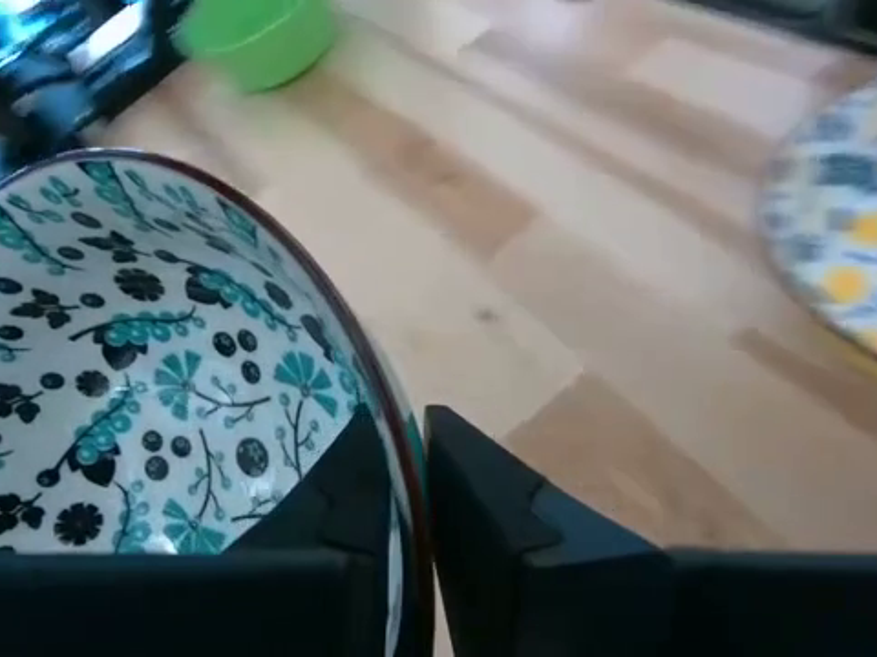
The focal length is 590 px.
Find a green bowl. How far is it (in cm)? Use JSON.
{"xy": [262, 39], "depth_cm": 39.5}
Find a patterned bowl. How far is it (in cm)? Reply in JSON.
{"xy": [143, 365], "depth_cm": 15.0}
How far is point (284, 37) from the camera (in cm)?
39.8
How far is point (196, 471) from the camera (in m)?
0.15
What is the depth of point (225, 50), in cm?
40.5
